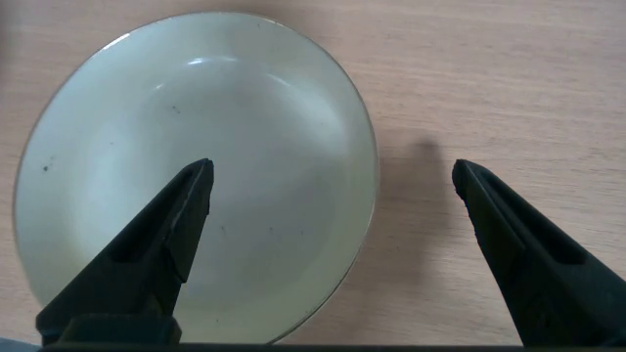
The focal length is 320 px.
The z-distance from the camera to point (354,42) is 0.181 m.
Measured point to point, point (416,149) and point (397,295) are 0.076 m apart.
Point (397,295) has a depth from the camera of 0.153 m.
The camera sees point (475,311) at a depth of 0.149 m.
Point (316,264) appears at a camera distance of 0.154 m.
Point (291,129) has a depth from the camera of 0.169 m.
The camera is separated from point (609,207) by 0.159 m.
